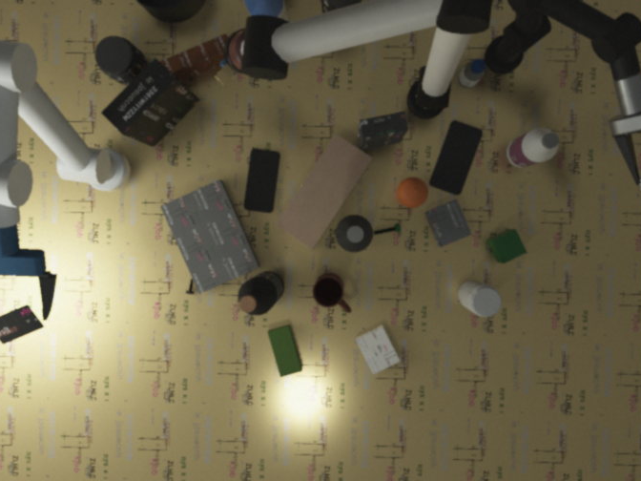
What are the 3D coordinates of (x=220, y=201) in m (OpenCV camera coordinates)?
(-0.226, -0.087, 1.350)

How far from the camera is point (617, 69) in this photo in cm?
108.2

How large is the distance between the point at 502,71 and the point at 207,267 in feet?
2.61

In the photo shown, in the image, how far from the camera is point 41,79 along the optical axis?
4.574 feet

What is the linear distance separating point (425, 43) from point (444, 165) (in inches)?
11.15

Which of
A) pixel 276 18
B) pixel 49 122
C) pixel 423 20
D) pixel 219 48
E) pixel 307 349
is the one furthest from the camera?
pixel 307 349

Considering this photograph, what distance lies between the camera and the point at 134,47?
130.6 centimetres

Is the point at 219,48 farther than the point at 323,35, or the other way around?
the point at 219,48

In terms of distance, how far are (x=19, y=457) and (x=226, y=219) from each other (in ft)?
2.47

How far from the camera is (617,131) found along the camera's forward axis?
44.03 inches

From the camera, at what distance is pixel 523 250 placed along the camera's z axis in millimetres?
1303

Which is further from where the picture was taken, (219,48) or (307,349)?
(307,349)

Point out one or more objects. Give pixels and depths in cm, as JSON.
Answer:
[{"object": "bottle", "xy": [260, 293], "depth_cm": 115.4}, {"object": "card", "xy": [14, 324], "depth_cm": 107.1}, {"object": "jar", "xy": [480, 298], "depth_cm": 122.7}, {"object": "mug", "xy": [330, 291], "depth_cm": 137.5}]

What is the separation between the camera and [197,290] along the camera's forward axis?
1.36m

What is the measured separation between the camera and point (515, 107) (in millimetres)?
1352

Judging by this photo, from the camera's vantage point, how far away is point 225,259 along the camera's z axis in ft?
4.44

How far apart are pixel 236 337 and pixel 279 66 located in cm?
73.6

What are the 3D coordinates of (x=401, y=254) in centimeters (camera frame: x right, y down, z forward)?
(18.6, 3.2, 137.1)
